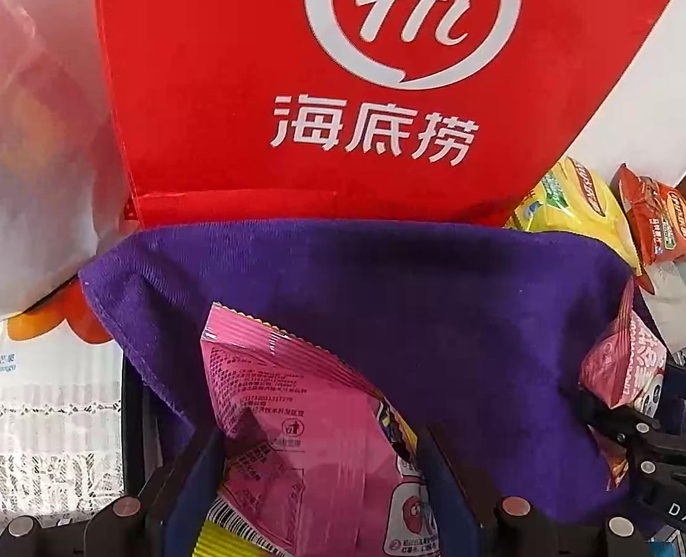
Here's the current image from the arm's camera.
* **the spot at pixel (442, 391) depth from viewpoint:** 18.8 cm
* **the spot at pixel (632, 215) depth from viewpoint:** 36.3 cm
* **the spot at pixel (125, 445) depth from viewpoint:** 11.3 cm
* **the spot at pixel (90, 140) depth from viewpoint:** 15.4 cm
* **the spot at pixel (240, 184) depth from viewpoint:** 17.5 cm
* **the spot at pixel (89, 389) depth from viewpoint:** 15.0 cm
